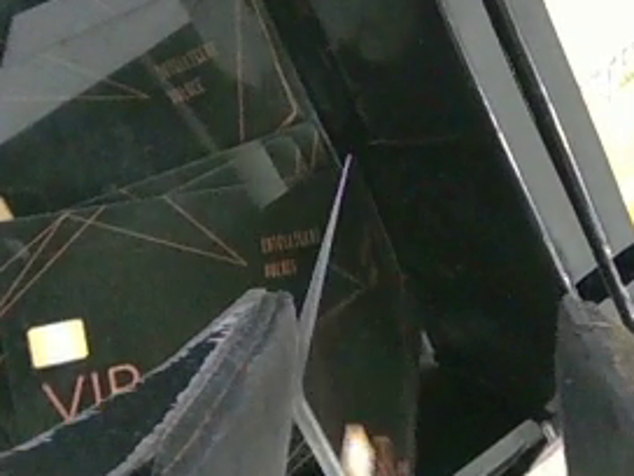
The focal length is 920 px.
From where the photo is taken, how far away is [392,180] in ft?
0.70

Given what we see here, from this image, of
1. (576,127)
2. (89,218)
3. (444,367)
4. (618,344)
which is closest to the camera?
(618,344)

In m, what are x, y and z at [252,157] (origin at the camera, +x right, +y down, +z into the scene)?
(-0.015, -0.019, 0.222)

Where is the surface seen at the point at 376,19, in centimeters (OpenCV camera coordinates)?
(1.2, -4.3, 18.1)

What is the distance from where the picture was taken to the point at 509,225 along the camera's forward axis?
0.582 feet

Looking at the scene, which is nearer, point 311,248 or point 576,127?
point 576,127

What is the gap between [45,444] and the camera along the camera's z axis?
0.09m

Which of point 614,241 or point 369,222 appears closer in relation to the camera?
point 614,241

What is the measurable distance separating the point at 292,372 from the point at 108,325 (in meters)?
0.07

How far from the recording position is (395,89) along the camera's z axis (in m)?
0.19

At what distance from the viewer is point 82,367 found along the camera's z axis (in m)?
0.20

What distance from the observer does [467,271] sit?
203 mm

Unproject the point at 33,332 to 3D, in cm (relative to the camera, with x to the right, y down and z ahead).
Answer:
(-5.8, 2.0, 20.2)

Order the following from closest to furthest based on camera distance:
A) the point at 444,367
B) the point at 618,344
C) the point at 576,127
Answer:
the point at 618,344 → the point at 576,127 → the point at 444,367

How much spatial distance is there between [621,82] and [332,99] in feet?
0.29

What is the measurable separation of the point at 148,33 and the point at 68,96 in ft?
0.07

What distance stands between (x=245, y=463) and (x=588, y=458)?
4.5 centimetres

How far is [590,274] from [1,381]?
122mm

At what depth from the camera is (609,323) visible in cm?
12.8

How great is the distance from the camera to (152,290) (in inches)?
8.30

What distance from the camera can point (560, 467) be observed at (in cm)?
26.9

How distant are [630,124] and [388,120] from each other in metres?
0.09

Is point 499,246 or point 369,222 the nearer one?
point 499,246
